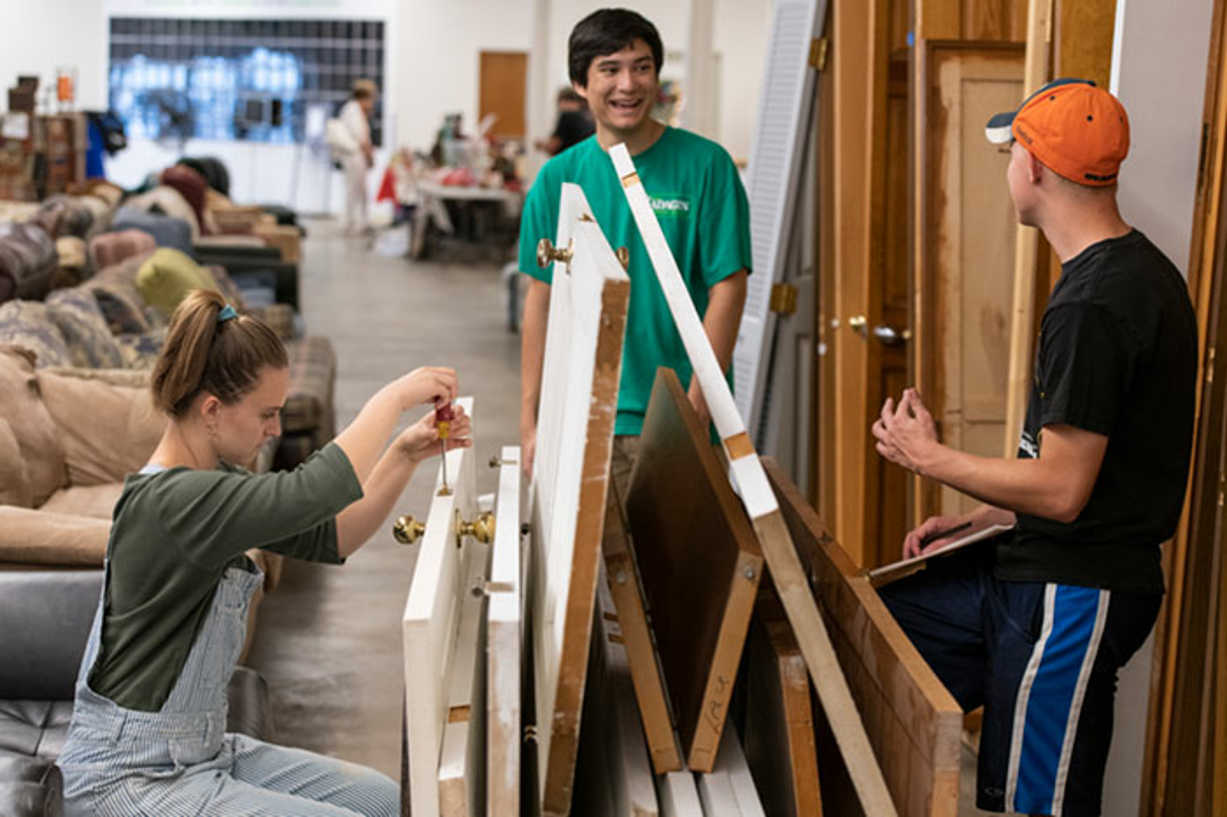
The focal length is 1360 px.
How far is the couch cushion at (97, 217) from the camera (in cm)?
878.5
